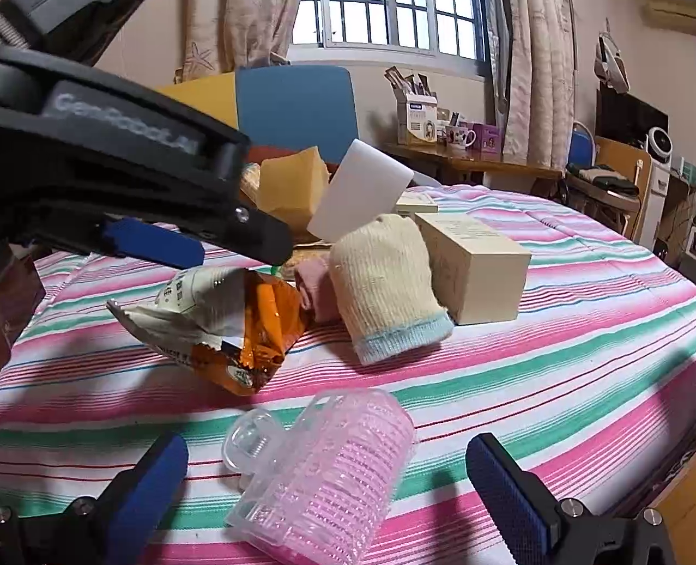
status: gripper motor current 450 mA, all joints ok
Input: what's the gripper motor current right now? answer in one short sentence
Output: the gripper motor current is 450 mA.
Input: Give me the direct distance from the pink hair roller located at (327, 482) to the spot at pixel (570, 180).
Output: It comes to 1.772 meters.
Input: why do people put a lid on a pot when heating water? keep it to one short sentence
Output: a lid traps heat so the water boils faster.
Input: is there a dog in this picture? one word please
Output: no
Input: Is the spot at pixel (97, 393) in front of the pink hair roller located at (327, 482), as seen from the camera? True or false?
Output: False
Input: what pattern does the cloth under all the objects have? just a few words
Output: colourful stripes
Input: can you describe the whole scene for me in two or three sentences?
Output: a robot gripper is reaching over a striped cloth with a pink plastic roller, a crumpled orange and white packet, a small knitted item and some boxes on it. behind them there's a desk with a mug and other bits on it, plus a bright window with curtains.
